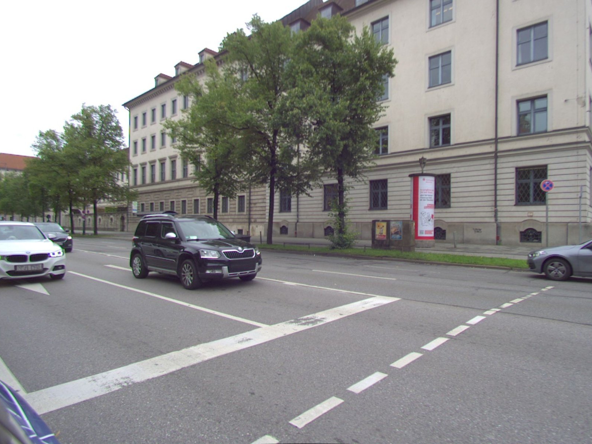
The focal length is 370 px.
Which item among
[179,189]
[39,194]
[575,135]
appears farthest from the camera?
[39,194]

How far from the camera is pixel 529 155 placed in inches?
832

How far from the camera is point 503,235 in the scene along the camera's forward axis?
22.0m

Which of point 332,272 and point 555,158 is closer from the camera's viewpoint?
point 332,272

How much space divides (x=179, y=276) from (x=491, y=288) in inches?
283

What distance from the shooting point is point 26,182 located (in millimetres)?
58705

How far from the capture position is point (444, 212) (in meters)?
24.6

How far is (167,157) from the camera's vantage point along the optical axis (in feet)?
170

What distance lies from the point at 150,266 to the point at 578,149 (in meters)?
22.1

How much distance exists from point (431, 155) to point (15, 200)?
71.7 m

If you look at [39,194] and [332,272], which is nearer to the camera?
[332,272]

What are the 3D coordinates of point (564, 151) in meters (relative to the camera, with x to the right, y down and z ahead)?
(14.95, -3.78, 19.96)

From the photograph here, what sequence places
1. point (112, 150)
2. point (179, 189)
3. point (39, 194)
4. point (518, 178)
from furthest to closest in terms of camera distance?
1. point (39, 194)
2. point (179, 189)
3. point (112, 150)
4. point (518, 178)

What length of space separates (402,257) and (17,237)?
45.3 feet

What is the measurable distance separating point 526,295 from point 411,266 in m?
7.07

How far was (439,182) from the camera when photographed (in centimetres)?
2511

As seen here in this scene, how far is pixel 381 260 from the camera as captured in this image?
1676 centimetres

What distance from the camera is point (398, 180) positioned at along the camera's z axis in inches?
1064

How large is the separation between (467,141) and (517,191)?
4.42 m

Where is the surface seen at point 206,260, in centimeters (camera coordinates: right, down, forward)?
(-200, 84, 837)

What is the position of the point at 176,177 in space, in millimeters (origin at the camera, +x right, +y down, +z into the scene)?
(-15879, -5793, 49884)

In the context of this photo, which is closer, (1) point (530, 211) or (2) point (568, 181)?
(2) point (568, 181)

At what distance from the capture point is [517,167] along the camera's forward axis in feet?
70.8
